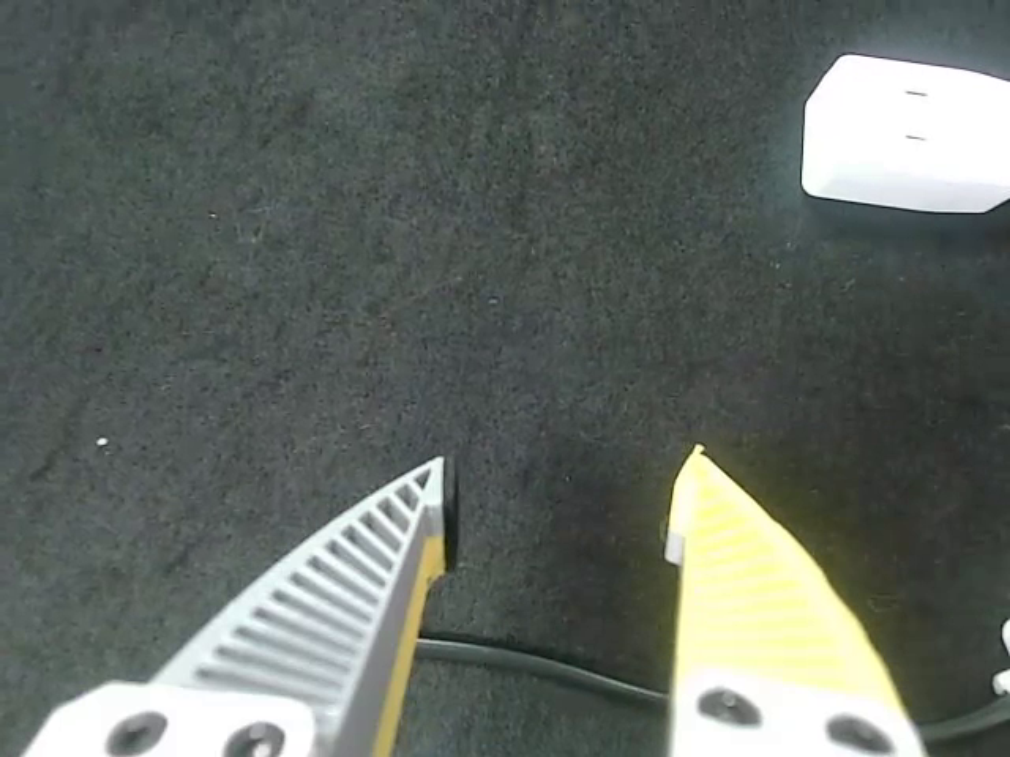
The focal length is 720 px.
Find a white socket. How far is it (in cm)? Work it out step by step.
Location: (908, 133)
Opposite edges: (899, 208), (918, 64)
Size in pixels = sqrt((918 - 899)^2 + (208 - 64)^2) = 145 px
Actual size ≈ 3.4 cm
Depth = focal length * actual size / size in pixels = 720 * 3.4 / 145 = 16.9 cm
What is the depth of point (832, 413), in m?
0.173
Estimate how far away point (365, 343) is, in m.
0.178
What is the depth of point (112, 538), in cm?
17.0
